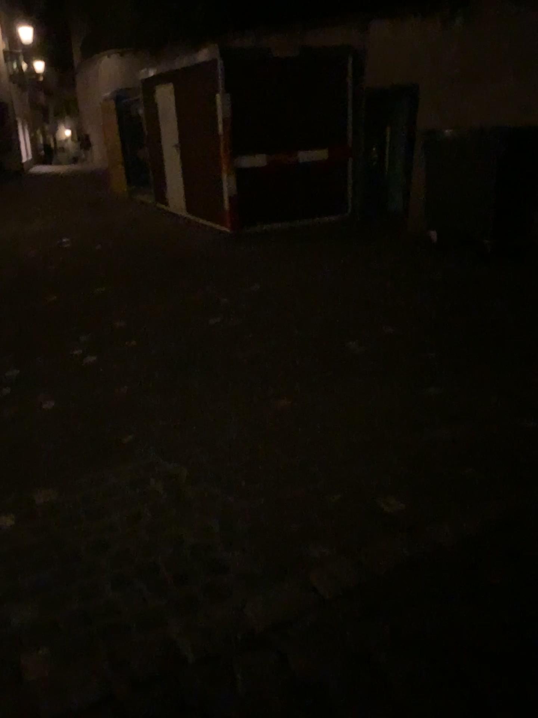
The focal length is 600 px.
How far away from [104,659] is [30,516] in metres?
0.89

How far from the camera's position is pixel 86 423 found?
11.0 feet

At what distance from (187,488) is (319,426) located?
0.83 m

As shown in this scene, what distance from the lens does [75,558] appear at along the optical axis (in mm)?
2244

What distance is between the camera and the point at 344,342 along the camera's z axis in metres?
4.37

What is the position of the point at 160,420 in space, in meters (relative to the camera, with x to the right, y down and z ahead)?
(-0.60, 0.38, 3.34)

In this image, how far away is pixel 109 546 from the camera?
2.30 metres

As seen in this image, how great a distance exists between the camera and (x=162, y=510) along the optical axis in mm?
2520

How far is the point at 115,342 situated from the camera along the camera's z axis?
476cm

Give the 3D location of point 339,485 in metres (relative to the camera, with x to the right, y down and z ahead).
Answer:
(0.31, 0.59, 2.65)

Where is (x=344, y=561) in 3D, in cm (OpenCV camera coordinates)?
(28, 76, 218)

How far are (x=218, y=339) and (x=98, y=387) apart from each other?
3.58 feet

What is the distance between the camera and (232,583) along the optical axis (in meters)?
2.09

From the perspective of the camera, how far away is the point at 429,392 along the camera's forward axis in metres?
3.48

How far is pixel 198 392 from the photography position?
368cm
